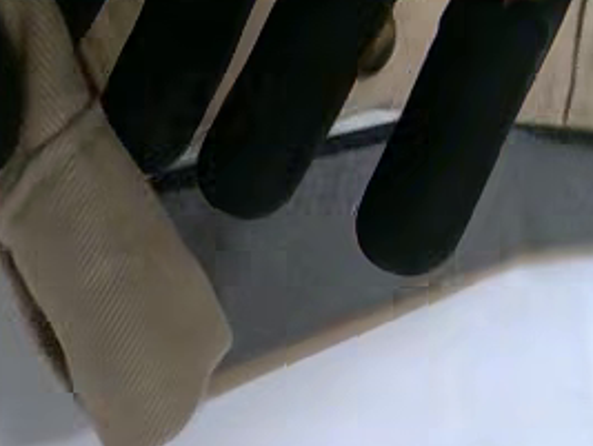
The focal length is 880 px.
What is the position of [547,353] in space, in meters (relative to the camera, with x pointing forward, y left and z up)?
(0.274, -0.073, -0.039)

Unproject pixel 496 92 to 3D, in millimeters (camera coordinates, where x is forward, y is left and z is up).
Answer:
(127, -27, 18)

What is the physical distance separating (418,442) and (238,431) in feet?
0.19

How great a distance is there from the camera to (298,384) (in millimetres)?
218

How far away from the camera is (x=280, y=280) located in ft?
0.71

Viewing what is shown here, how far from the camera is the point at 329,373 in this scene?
0.735ft

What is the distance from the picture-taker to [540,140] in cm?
28.2

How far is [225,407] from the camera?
204mm

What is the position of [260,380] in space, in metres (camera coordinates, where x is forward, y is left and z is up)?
(0.211, 0.009, -0.038)

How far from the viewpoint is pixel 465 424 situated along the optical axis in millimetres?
251

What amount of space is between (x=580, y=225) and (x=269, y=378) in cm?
12.5

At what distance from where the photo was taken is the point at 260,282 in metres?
0.21

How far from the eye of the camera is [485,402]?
0.26m

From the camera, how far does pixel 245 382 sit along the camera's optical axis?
20.8cm

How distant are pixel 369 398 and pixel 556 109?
0.370 feet
